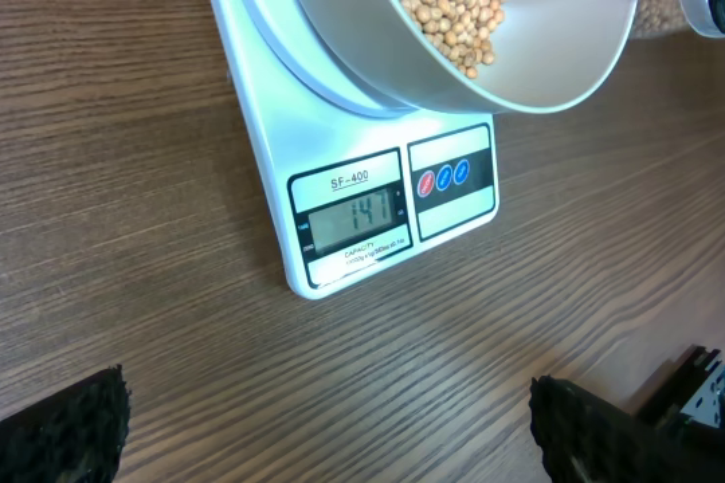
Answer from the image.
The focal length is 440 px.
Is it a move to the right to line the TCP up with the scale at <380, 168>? yes
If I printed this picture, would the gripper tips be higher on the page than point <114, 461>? yes
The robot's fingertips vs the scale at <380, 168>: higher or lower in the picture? lower
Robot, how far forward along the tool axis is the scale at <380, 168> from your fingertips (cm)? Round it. 14
